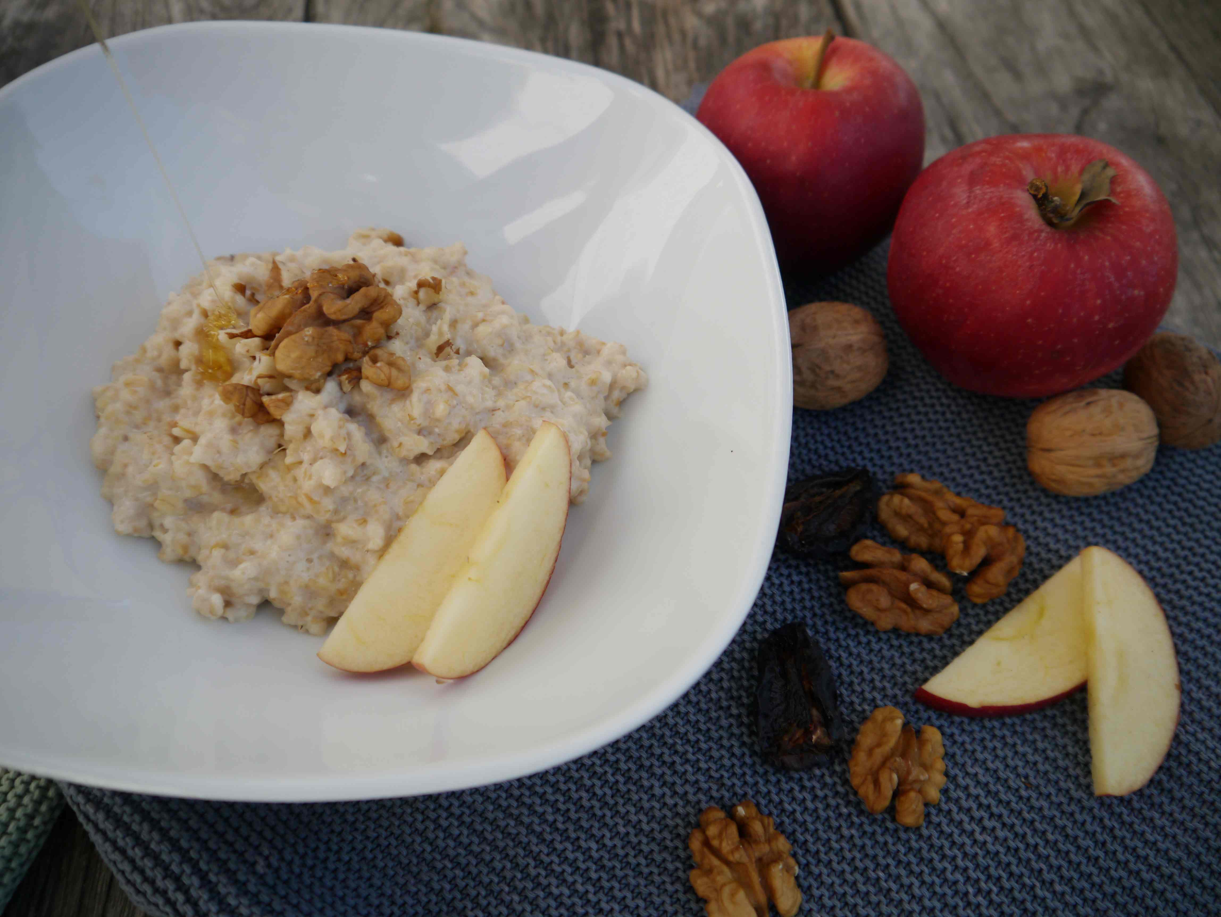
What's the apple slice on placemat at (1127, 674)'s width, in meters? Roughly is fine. 0.02 m
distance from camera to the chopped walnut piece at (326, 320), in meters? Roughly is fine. 0.25 m
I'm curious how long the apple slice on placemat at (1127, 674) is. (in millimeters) 59 mm
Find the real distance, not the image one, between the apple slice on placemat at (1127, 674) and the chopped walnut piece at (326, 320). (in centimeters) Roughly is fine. 22 cm
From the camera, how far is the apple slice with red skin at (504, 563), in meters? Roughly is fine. 0.23 m
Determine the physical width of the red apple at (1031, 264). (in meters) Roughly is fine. 0.08 m
